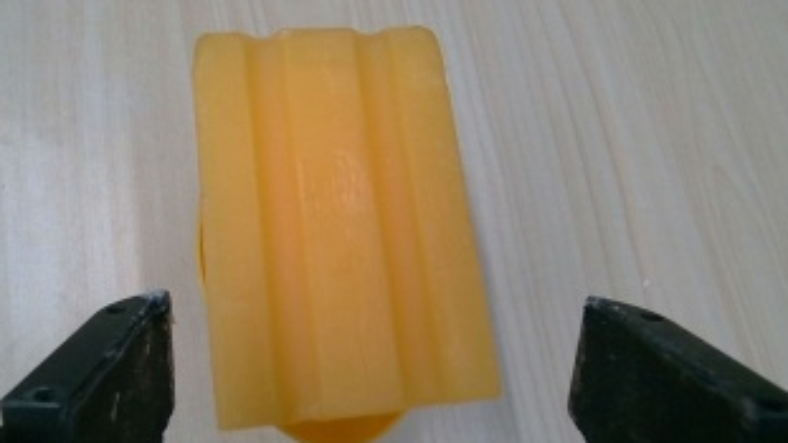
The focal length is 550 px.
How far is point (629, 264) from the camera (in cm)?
24.1
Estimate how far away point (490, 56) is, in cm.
25.6
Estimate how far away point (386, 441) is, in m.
0.217
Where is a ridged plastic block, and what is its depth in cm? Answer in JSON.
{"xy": [338, 218], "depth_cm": 14.2}
